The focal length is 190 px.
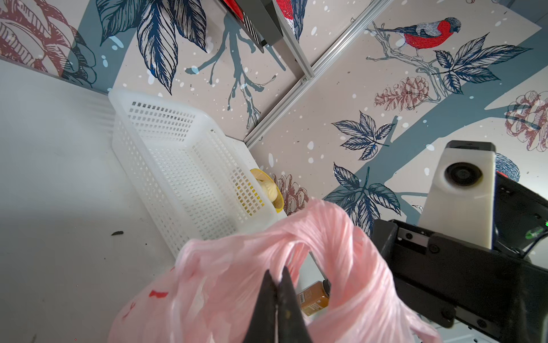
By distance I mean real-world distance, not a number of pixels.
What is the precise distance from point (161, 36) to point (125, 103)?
0.233 meters

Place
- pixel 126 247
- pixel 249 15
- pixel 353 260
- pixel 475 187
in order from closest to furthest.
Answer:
pixel 353 260 < pixel 475 187 < pixel 126 247 < pixel 249 15

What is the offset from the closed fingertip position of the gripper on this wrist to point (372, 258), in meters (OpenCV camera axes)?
(0.051, -0.007, 0.004)

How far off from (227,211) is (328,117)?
0.562 meters

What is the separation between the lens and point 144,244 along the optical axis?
0.316 metres

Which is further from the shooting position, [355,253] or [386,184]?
[386,184]

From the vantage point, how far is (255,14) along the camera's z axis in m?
0.379

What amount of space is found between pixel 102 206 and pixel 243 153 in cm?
56.7

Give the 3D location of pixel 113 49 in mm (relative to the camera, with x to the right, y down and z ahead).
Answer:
(-365, -255, 441)

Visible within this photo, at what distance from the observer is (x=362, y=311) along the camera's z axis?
8.5cm

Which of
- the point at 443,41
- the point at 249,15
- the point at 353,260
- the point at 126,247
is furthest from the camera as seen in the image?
the point at 443,41

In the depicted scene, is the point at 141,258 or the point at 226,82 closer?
the point at 141,258

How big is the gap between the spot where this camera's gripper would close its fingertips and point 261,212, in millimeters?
388

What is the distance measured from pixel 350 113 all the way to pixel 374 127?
102 millimetres

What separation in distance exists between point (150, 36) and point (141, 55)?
50 mm

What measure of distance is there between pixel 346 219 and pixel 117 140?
1.367ft

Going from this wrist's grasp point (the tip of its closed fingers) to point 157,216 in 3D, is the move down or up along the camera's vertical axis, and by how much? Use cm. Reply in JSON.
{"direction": "down", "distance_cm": 3.1}

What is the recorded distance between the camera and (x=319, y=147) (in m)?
0.825

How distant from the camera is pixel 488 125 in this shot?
58.2 centimetres

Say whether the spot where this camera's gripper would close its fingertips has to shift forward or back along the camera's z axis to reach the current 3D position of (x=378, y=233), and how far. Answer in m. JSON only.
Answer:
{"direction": "forward", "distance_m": 0.082}

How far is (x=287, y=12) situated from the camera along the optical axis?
1.994ft

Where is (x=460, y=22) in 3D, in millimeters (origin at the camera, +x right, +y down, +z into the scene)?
(617, -446, 630)

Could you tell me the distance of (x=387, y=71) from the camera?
2.372 ft

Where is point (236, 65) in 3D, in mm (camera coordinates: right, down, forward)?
(-126, -330, 664)

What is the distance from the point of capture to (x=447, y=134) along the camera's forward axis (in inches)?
24.68

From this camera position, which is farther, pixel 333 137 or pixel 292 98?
pixel 292 98

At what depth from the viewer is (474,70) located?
605mm
